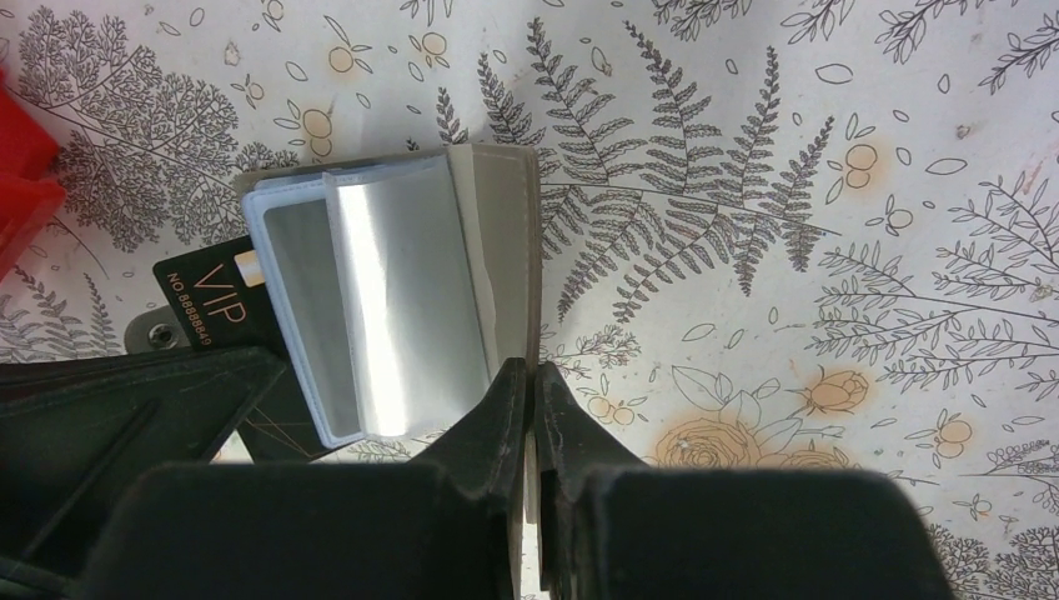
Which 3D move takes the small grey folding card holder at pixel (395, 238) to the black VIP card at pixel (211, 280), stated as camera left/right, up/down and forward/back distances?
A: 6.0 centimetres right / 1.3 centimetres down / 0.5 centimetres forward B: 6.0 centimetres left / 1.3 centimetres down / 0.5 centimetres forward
B

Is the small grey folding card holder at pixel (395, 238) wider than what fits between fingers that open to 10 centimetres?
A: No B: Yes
A

